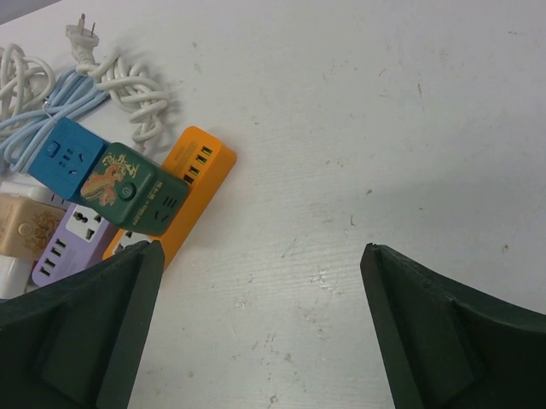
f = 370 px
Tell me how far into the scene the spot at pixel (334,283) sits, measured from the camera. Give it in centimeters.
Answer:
30.0 centimetres.
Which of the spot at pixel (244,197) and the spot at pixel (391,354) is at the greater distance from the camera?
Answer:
The spot at pixel (244,197).
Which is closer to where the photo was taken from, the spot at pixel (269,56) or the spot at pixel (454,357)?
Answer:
The spot at pixel (454,357).
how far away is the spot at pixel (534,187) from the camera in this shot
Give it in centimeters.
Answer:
27.0 centimetres.
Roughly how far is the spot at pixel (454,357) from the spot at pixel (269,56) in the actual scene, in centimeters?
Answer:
36.0 centimetres.
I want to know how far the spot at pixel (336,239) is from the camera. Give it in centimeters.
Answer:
31.0 centimetres.
